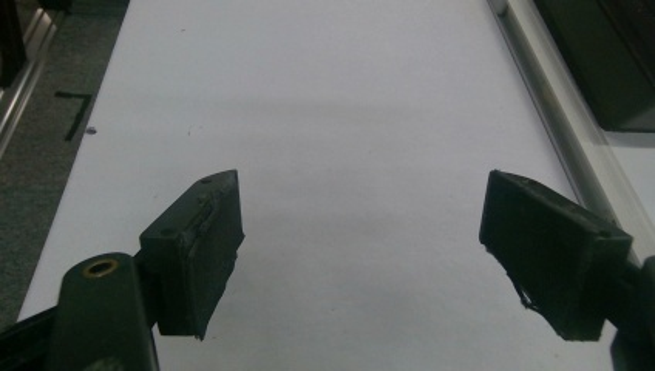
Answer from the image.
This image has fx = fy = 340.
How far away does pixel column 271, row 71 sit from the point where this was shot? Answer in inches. 6.8 in.
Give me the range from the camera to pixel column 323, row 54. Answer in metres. 0.182 m.
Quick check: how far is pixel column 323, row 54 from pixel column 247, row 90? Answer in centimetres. 4.7 cm.
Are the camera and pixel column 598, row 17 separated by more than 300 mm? No.
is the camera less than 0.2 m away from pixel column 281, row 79 Yes.
